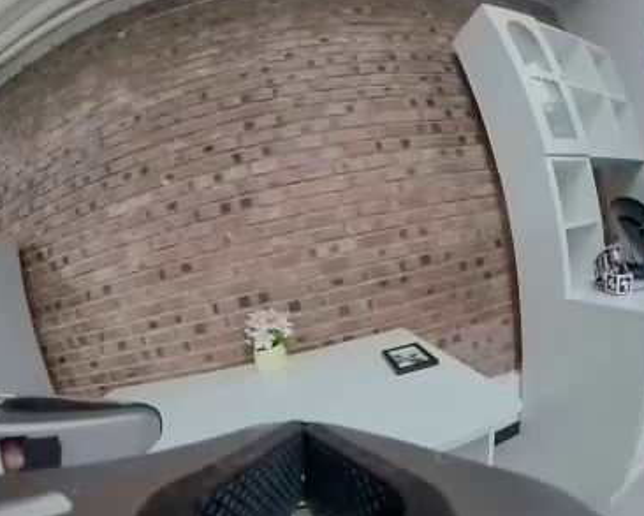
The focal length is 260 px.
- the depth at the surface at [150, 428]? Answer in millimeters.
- 106 millimeters
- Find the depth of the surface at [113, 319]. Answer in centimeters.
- 86.1 centimeters
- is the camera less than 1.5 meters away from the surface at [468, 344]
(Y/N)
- Y
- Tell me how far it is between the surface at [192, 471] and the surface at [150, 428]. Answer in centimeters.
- 8.5 centimeters
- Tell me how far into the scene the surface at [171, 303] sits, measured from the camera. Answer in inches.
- 35.1 inches
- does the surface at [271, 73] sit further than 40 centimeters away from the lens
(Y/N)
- Y
